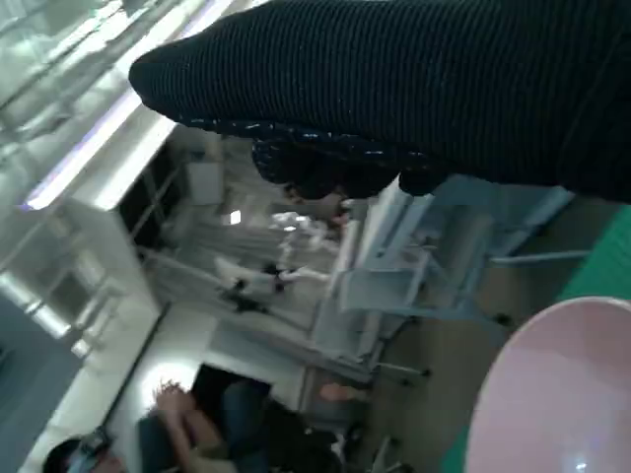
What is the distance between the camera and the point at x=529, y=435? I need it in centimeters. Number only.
27.6
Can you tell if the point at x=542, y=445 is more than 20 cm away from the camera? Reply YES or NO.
YES.
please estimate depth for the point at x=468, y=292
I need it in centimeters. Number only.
137.6
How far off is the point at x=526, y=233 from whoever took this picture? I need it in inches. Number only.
72.5
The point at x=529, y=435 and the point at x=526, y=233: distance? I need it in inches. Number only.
70.1
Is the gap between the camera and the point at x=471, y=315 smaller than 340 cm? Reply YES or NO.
YES.
